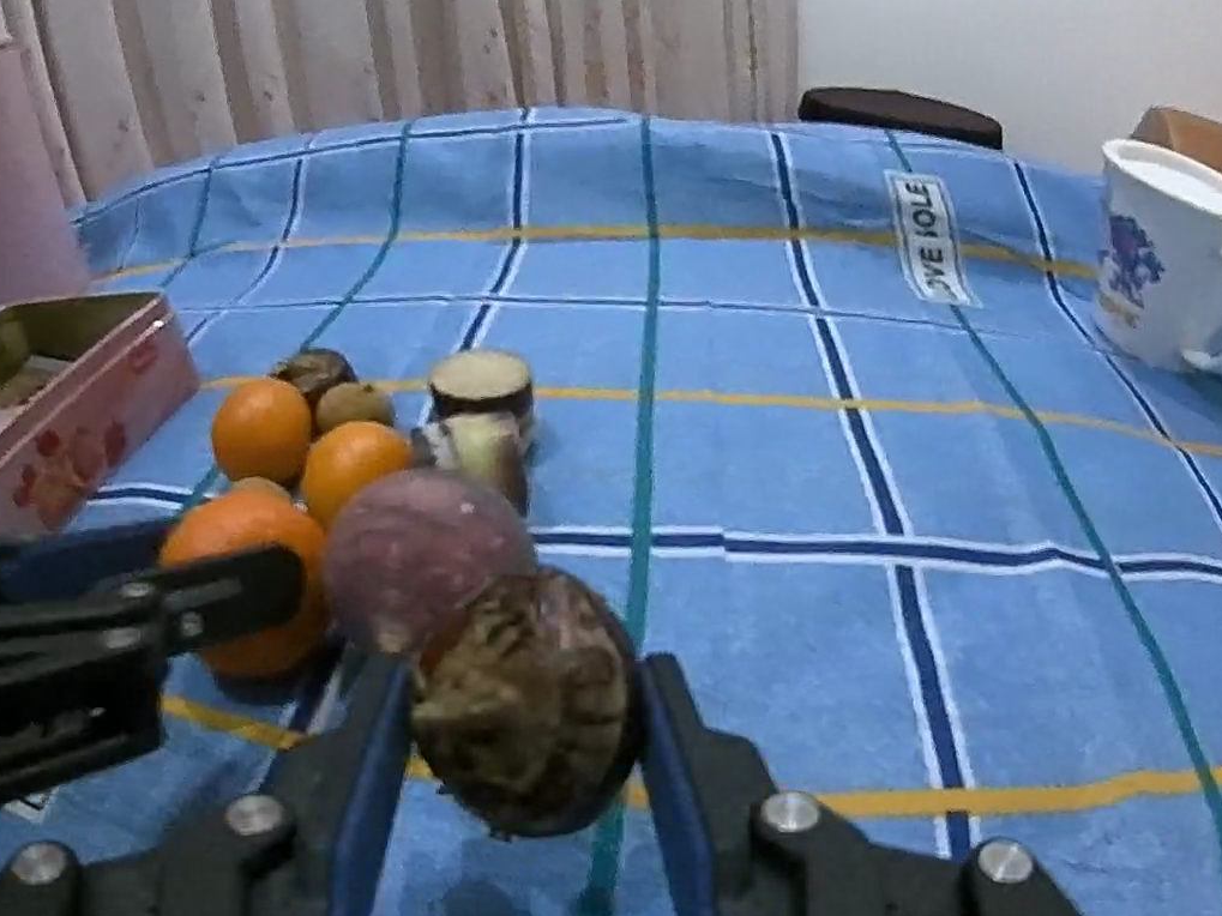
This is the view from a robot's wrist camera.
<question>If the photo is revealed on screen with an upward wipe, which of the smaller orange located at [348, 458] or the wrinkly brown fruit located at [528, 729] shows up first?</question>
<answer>the wrinkly brown fruit</answer>
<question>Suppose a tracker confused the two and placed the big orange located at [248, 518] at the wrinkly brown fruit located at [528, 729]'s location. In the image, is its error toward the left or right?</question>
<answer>right</answer>
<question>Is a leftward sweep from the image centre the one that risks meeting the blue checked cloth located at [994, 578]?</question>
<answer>no</answer>
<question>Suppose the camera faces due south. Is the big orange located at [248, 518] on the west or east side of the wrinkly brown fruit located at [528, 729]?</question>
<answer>east</answer>
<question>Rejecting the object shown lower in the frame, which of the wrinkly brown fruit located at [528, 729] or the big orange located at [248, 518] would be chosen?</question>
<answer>the big orange</answer>
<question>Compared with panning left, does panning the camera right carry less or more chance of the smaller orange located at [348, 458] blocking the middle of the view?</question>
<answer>less</answer>
